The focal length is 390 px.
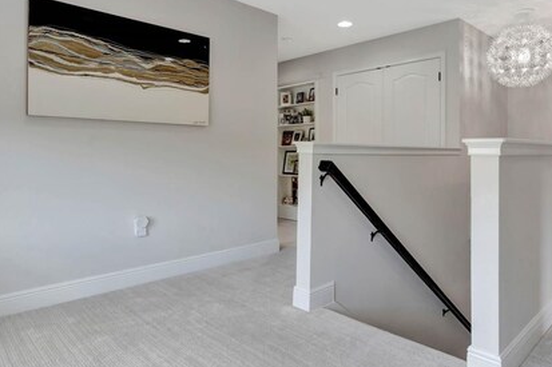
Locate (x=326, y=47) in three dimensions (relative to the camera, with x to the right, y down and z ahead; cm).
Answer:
(69, -184, 509)

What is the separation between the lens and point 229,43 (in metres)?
3.47

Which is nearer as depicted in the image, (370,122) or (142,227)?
(142,227)

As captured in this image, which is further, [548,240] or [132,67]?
[132,67]

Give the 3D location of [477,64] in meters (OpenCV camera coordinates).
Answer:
(2.26, -1.34, 4.18)

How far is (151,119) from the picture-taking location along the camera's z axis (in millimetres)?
2982

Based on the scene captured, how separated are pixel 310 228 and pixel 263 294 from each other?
0.64 metres

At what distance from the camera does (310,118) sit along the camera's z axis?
5.74 meters

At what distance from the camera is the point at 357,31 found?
437 cm

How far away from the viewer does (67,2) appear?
2584mm

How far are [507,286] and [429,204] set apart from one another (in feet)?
5.58

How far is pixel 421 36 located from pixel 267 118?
6.64 feet

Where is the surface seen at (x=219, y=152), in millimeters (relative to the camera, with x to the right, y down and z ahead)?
(-488, -280, 3456)

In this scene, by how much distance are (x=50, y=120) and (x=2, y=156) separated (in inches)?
13.6

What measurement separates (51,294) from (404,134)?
371 cm

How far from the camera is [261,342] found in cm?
207

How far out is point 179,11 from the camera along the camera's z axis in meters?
3.13

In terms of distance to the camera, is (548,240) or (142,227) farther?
(142,227)

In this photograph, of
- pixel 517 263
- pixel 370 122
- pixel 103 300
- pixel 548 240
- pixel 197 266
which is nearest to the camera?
pixel 517 263

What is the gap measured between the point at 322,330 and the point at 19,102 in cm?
228

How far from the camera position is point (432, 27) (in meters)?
4.09

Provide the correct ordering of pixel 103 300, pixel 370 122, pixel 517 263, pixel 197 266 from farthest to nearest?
pixel 370 122 > pixel 197 266 > pixel 103 300 > pixel 517 263

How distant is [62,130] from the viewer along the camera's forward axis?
104 inches
